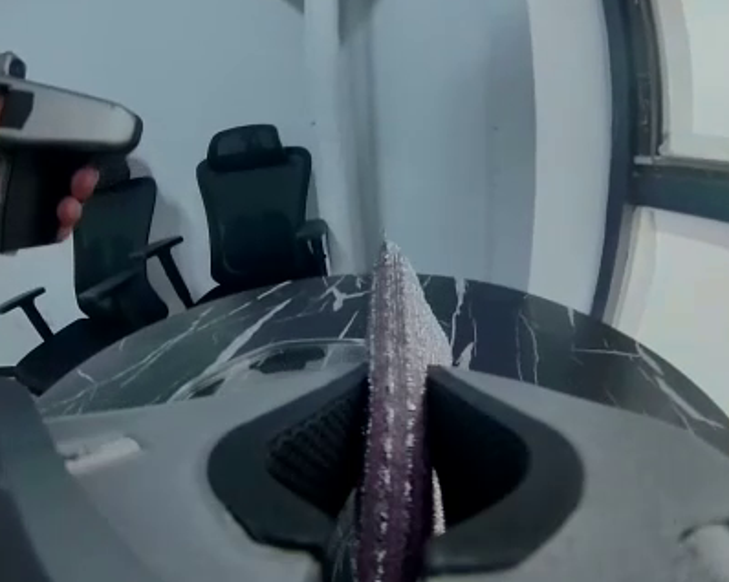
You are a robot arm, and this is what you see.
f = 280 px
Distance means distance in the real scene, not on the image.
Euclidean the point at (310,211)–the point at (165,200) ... 0.692 meters
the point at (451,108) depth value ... 0.478 meters
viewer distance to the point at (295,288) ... 0.556 meters
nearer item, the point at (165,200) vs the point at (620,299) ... the point at (620,299)
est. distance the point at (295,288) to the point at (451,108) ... 0.499 meters
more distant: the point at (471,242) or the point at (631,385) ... the point at (471,242)
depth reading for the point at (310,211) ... 1.175 meters
